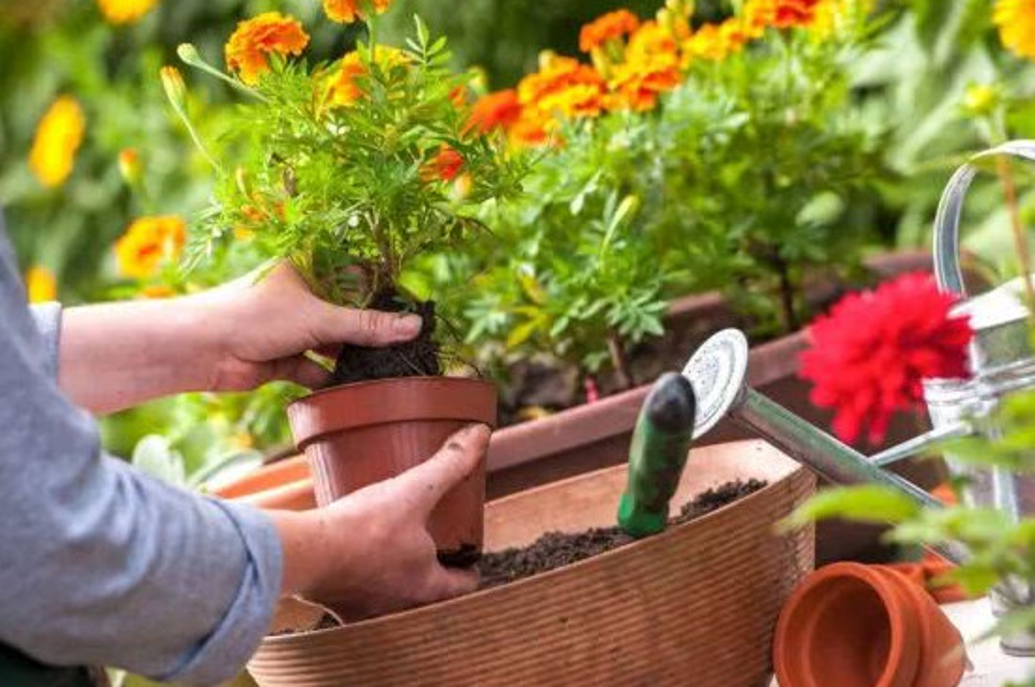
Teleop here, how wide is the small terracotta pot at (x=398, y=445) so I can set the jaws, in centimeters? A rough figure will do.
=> Close to 13 cm.
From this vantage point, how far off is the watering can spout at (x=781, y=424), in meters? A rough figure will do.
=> Depth: 1.92 m.
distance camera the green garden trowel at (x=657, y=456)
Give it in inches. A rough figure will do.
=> About 71 in.
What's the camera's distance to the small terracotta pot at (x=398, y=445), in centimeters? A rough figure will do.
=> About 201 cm.
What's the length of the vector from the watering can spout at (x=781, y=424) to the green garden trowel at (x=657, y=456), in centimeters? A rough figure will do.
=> Best guess: 14 cm.
